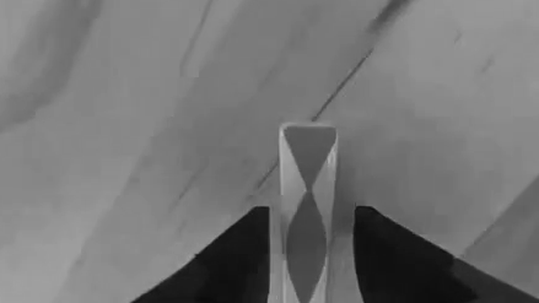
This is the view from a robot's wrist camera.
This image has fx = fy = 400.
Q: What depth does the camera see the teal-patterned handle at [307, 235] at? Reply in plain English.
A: The teal-patterned handle at [307, 235] lies at roughly 10.4 cm from the camera.
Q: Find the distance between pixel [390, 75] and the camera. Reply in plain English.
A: Looking through the camera, pixel [390, 75] is about 9.9 cm away.
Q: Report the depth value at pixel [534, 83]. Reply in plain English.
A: In this image, the depth of pixel [534, 83] is roughly 9.3 cm.
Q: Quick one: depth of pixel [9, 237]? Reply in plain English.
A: Measured from the camera, pixel [9, 237] is 13.2 cm away.
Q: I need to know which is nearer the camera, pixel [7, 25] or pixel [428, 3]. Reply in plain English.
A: Looking at pixel [7, 25] and pixel [428, 3], the camera sits closer to pixel [428, 3].
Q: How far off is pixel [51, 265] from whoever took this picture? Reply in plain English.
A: The z-distance from the camera to pixel [51, 265] is 13.2 cm.
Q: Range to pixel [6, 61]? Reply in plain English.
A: Measured from the camera, pixel [6, 61] is 11.9 cm away.
